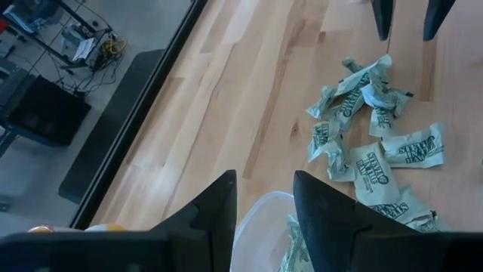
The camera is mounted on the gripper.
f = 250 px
Prompt: Looking at the image, is the pale green sachet located at <415, 150> situated on the gripper's left or right?
Response: Right.

Prompt: Suppose you drive the end effector forward by 4 cm. Would you still come up short of the pale green sachet located at <415, 150>?
Response: Yep.

